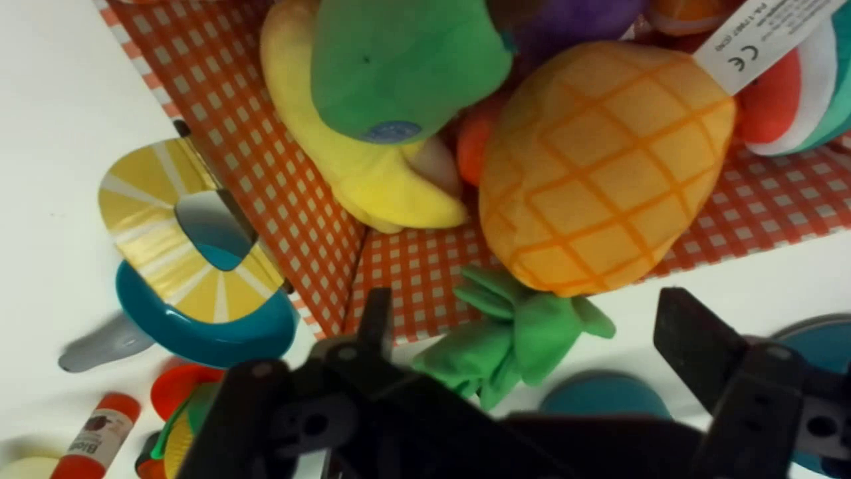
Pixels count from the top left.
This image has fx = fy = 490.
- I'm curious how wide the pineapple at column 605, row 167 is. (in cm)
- 9.6 cm
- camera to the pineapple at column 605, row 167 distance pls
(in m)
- 0.158 m
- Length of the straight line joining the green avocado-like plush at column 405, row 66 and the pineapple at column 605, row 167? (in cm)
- 7.2 cm
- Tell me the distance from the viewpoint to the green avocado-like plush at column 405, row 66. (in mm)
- 151 mm
